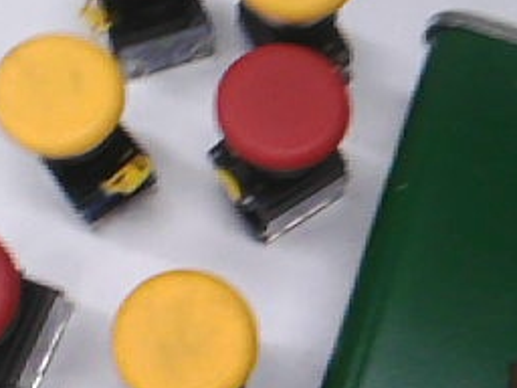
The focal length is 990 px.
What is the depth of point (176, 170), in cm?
35.1
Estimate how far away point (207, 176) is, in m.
0.350
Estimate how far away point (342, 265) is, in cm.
34.0
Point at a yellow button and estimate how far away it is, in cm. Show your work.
Location: (186, 346)
Edge pixels: (114, 342), (257, 342)
Size in pixels = 257 - 114 = 143 px
True size ≈ 3.7 cm
Distance = focal length * true size / size in pixels = 990 * 3.7 / 143 = 25.6 cm
